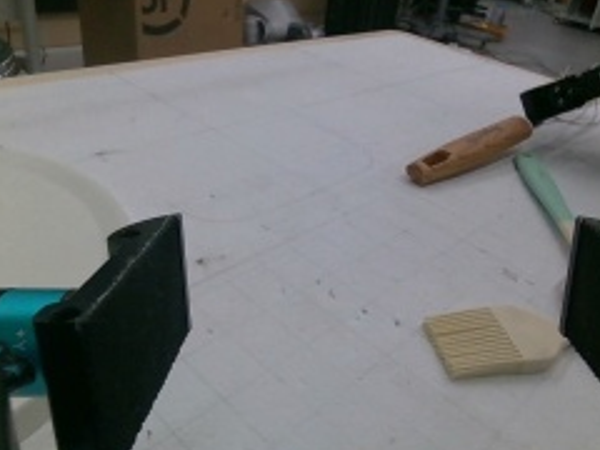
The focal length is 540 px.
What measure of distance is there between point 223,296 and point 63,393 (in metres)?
0.156

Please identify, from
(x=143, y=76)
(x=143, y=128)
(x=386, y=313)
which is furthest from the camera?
(x=143, y=76)

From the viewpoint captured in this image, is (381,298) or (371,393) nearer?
(371,393)

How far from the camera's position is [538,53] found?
11.101ft

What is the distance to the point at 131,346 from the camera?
80 millimetres

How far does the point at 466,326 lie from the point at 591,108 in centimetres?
40.0

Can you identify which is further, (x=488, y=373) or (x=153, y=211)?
(x=153, y=211)

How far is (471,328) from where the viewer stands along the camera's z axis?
0.702ft

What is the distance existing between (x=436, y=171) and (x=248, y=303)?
0.162 meters

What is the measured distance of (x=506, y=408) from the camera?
189 millimetres

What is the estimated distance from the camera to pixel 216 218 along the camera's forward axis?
273mm

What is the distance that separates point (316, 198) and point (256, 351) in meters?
0.121

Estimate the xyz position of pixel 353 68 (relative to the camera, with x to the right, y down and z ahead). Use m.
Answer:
(0.052, -0.152, 0.524)

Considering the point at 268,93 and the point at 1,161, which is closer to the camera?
the point at 1,161

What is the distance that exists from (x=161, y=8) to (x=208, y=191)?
1626 mm

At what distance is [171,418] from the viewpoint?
173 mm

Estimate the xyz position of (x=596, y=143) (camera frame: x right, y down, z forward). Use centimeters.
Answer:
(24.3, -6.7, 43.3)

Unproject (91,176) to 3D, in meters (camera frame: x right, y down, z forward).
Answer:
(-0.111, -0.026, 0.295)

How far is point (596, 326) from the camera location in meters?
0.094

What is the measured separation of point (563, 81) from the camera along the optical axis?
0.369 meters

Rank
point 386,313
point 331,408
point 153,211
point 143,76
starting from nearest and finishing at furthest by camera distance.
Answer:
point 331,408, point 386,313, point 153,211, point 143,76

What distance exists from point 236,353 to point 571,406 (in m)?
0.123

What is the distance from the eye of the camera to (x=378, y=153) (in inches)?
14.24
